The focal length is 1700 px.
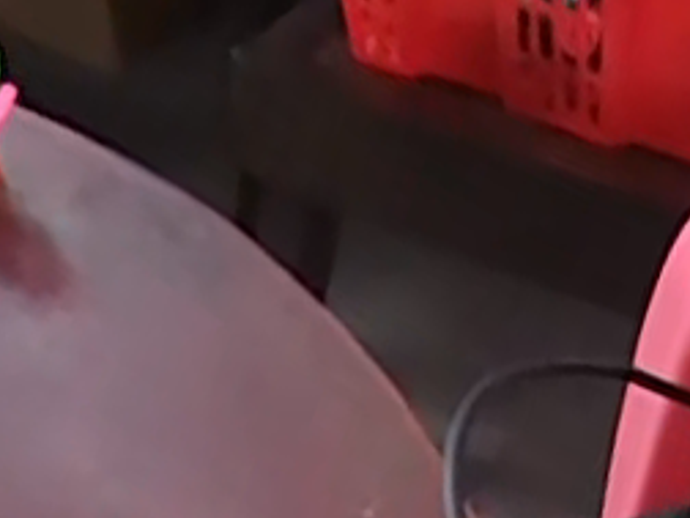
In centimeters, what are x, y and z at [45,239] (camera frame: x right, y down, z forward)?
(-9.3, -0.6, 55.6)

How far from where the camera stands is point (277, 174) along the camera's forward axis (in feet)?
3.248

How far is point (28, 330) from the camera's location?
52.9 centimetres

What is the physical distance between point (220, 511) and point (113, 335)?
0.081 m

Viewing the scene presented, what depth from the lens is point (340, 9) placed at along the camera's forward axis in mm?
941

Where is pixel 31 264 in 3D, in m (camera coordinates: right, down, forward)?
(-0.097, 0.002, 0.550)

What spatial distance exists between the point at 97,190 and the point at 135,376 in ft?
0.287

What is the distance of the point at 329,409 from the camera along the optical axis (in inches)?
18.90

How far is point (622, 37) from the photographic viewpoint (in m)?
0.850

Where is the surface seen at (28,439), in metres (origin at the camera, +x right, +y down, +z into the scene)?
(-0.087, 0.050, 0.487)

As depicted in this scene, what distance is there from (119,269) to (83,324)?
0.024 meters

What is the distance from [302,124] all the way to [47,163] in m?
0.374

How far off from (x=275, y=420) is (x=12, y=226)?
0.423 ft

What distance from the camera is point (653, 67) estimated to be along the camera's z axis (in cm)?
86.0

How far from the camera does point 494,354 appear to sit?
1.000 meters

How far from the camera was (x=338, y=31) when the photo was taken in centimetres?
95.1

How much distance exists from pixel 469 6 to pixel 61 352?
416mm

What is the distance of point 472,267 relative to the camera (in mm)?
937
